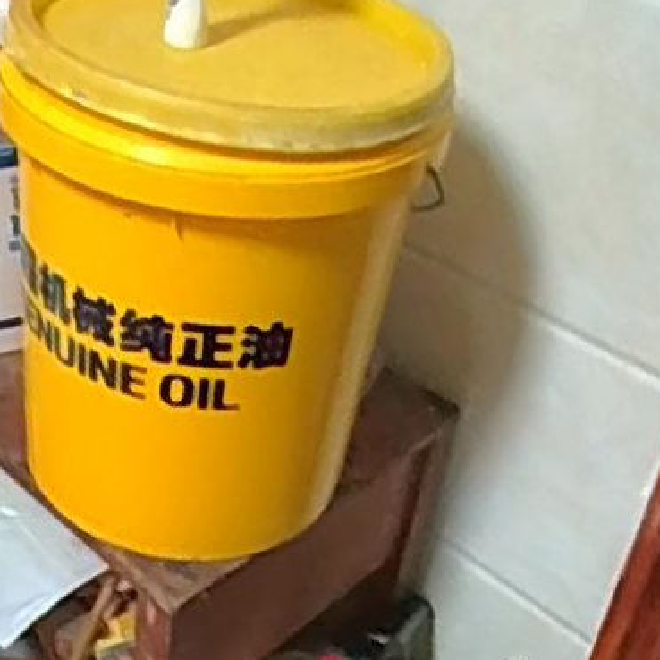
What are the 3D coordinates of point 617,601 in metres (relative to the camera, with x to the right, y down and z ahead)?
(0.258, 0.245, 1.123)

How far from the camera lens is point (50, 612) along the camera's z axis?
102.7cm

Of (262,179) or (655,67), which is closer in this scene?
(262,179)

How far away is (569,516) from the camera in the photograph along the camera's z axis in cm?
114.3

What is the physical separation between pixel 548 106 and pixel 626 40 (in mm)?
101

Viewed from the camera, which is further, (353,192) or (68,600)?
(68,600)

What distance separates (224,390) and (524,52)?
0.395m

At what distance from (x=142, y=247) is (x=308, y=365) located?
0.160 m

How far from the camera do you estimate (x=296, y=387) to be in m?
0.847

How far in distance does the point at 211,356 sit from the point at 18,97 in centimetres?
21.4

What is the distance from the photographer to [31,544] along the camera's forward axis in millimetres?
1047

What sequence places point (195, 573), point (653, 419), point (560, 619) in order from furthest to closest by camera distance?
point (560, 619) → point (653, 419) → point (195, 573)

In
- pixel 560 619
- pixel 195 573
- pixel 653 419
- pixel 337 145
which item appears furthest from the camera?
pixel 560 619

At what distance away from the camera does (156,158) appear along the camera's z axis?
27.01 inches

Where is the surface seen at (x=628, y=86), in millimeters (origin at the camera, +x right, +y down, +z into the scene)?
(229, -189, 931)

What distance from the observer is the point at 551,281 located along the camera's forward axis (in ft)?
3.499

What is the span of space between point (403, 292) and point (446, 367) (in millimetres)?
87

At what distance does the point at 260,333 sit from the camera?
778 mm

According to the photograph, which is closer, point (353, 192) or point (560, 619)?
point (353, 192)

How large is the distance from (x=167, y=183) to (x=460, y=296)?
485 millimetres

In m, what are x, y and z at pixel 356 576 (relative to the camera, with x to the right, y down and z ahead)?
(0.024, 0.236, 1.158)

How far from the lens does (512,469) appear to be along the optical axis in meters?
1.177

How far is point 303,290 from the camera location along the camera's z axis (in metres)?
0.773
